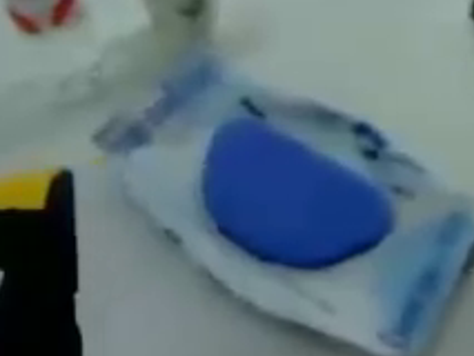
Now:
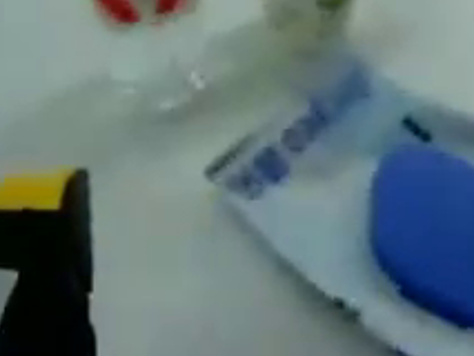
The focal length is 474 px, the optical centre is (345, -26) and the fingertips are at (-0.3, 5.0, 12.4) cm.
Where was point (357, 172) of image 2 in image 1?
[199, 139]
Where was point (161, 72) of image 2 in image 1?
[68, 69]
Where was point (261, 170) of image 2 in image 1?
[131, 137]
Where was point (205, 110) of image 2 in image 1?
[104, 98]
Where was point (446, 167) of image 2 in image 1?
[268, 137]
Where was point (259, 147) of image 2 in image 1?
[129, 121]
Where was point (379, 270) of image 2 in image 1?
[205, 211]
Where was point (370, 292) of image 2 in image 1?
[195, 227]
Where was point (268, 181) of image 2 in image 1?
[134, 145]
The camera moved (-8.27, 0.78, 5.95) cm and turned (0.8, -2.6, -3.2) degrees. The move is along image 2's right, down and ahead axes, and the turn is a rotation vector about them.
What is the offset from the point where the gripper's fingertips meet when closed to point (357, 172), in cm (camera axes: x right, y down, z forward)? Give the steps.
In image 1: (199, 139)
Lens distortion: too large to triangulate
Estimated depth ≈ 19.5 cm
Right of the camera ≈ 0.5 cm
Down from the camera ≈ 8.7 cm
Offset = (right, down, depth) - fingertips = (0.5, 8.7, 19.5) - (-0.3, 5.0, 12.4) = (0.8, 3.7, 7.1) cm
Is that point where the fingertips would close? no
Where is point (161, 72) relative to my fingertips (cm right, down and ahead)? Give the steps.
In image 1: (68, 69)
Lens distortion: too large to triangulate
Estimated depth ≈ 20.6 cm
Right of the camera ≈ -8.6 cm
Down from the camera ≈ 4.6 cm
Offset = (right, down, depth) - fingertips = (-8.6, 4.6, 20.6) - (-0.3, 5.0, 12.4) = (-8.3, -0.4, 8.2) cm
Is that point where the fingertips would close? no
